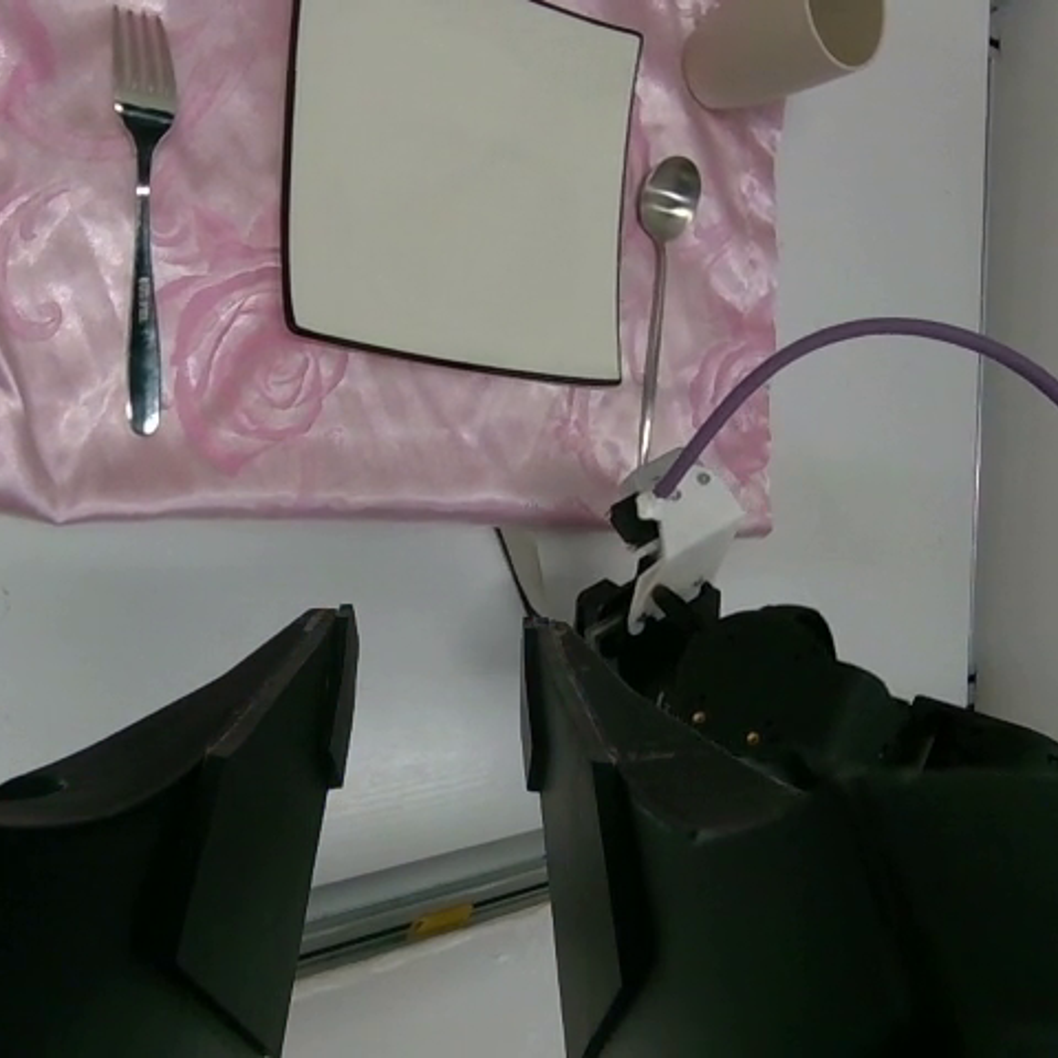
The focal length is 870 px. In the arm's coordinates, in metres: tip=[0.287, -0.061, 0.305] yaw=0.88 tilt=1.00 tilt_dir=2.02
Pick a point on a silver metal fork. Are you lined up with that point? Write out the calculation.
Silver metal fork: pixel (146, 89)
Going straight down, the gripper lands at: (110, 563)
Error right in the image ~ 0.010 m
Error up in the image ~ 0.215 m
Image right, in the arm's axes = (cos(yaw), sin(yaw)) = (cos(0.88), sin(0.88)) = (0.637, 0.771)
Image up, in the arm's axes = (-sin(yaw), cos(yaw)) = (-0.771, 0.637)
Move = error right * image right + error up * image up = 0.010 * (0.637, 0.771) + 0.215 * (-0.771, 0.637) = (-0.159, 0.145) m
Goal = tip + move = (0.287, -0.061) + (-0.159, 0.145) = (0.128, 0.084) m
Distance to move = sqrt((-0.159)**2 + 0.145**2) = 0.215 m
Lined up (within 0.02 m)? 0.215 >= 0.02, so no
